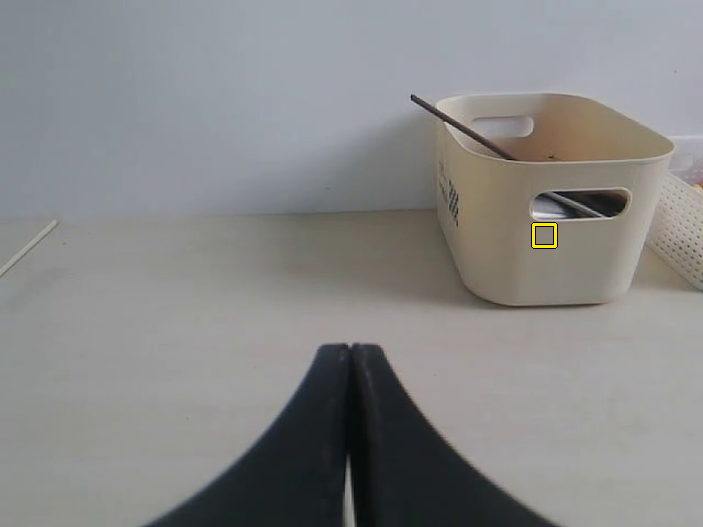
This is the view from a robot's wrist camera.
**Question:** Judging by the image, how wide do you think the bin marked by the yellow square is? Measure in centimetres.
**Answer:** 22.3 cm

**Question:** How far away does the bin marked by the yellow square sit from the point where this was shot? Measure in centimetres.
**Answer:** 46.0 cm

